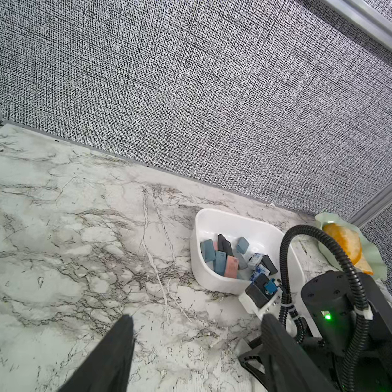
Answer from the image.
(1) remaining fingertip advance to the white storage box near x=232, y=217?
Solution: 36.8 centimetres
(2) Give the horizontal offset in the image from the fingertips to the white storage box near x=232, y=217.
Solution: 9.1 centimetres right
